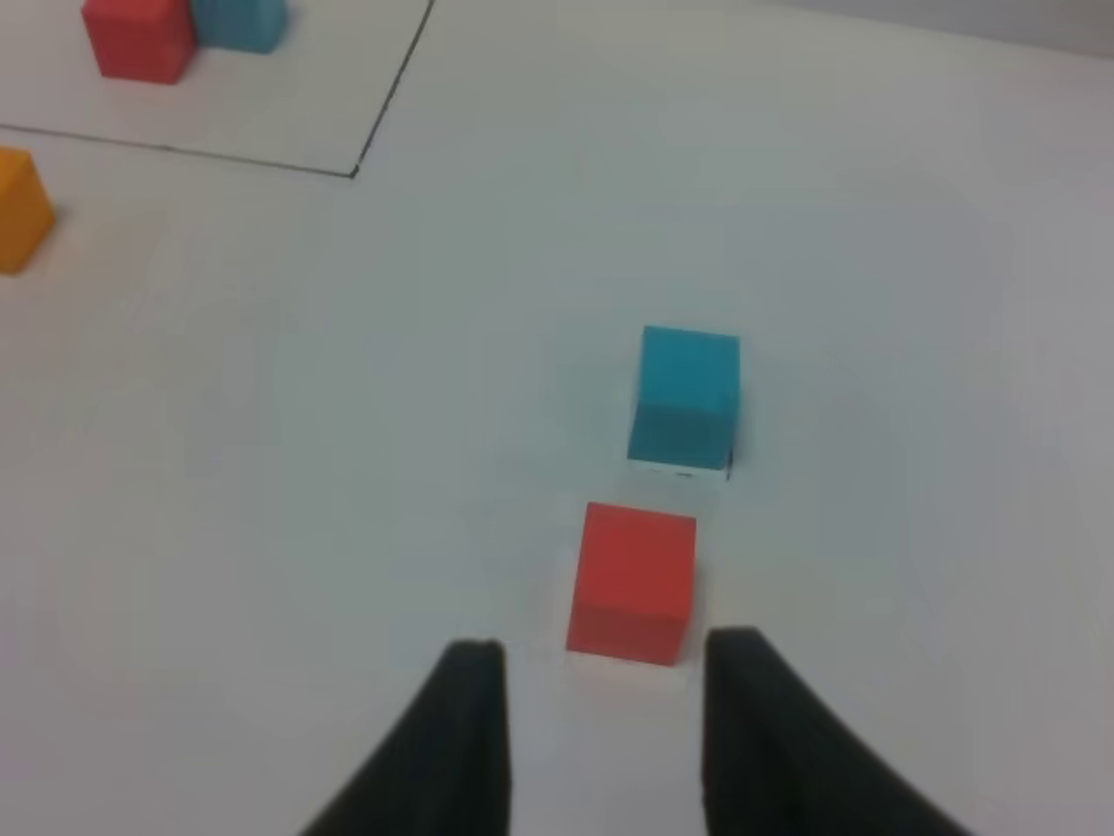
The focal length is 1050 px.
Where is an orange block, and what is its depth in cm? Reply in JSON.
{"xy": [28, 204], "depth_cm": 46.6}
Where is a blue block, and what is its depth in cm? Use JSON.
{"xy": [690, 399], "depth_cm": 40.0}
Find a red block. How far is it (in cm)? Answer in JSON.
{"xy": [632, 600], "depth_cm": 34.2}
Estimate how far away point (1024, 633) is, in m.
0.383
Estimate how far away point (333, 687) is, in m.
0.356
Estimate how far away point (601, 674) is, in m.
0.364
